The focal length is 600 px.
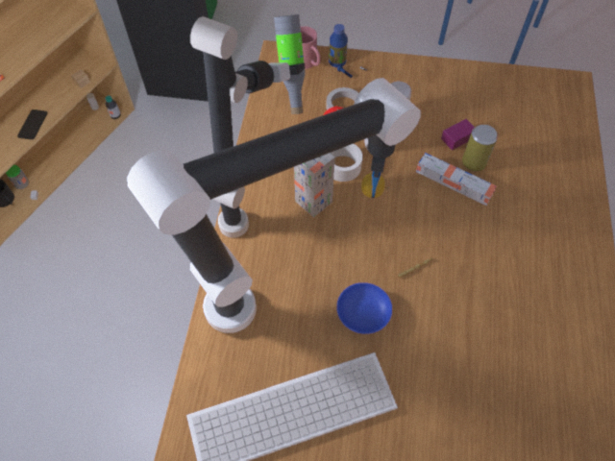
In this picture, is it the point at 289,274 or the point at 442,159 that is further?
the point at 442,159

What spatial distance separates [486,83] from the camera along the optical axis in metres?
1.795

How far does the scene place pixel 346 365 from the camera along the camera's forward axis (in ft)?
4.398

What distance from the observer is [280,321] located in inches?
55.48

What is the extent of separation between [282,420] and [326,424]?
0.092m

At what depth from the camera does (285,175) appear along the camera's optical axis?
1624mm

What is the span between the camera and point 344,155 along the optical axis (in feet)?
5.427

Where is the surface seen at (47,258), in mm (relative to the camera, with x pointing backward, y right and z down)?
(-2521, -1094, 120)

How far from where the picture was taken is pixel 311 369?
1350 mm

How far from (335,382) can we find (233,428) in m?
0.240

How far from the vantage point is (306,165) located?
1.400 meters

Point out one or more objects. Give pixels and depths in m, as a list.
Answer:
- bottle [338,46]: 1.758 m
- can [479,147]: 1.541 m
- bowl [364,308]: 1.421 m
- box [314,183]: 1.427 m

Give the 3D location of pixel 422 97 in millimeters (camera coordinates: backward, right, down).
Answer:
(-1766, 337, -390)

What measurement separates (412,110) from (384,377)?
1.903 ft

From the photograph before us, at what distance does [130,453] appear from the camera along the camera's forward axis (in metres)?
2.121

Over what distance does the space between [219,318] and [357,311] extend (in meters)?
0.323

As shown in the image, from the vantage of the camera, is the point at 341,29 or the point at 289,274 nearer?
the point at 289,274

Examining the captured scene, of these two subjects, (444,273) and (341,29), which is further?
(341,29)
